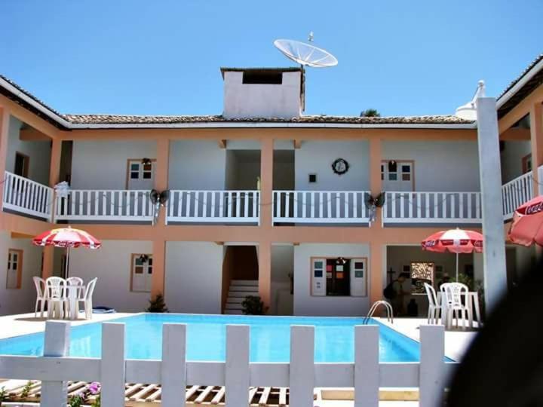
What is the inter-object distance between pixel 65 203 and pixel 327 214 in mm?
7702

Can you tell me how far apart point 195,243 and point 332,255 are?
4.42m

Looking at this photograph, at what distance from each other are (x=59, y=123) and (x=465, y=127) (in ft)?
38.1

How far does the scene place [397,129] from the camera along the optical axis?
54.7ft

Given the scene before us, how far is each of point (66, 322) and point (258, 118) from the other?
43.4 feet

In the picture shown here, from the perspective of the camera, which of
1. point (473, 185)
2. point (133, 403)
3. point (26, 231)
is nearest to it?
point (133, 403)

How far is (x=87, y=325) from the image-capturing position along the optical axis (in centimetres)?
1236

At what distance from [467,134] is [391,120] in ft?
7.35

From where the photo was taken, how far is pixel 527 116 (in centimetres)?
1603

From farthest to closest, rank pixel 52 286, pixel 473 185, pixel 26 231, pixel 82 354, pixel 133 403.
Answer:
1. pixel 473 185
2. pixel 26 231
3. pixel 52 286
4. pixel 82 354
5. pixel 133 403

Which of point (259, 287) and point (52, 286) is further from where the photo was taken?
point (259, 287)

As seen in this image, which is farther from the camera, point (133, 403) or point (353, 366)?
point (133, 403)

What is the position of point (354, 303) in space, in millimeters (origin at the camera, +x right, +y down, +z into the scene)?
(2566, 3105, 18094)

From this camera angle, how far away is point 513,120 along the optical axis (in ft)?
48.1

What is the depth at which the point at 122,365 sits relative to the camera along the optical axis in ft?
12.9

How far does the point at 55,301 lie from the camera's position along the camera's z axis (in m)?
12.8

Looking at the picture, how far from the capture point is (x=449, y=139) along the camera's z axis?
656 inches

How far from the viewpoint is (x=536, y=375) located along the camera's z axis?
1033 mm

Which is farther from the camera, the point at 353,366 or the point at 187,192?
the point at 187,192

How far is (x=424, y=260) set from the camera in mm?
20250

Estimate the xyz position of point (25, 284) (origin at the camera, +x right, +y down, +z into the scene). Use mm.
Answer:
(-7592, 2500, 17953)

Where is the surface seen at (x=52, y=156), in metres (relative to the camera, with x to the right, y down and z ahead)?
(-6.56, -1.41, 17.44)

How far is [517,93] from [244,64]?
31.2ft
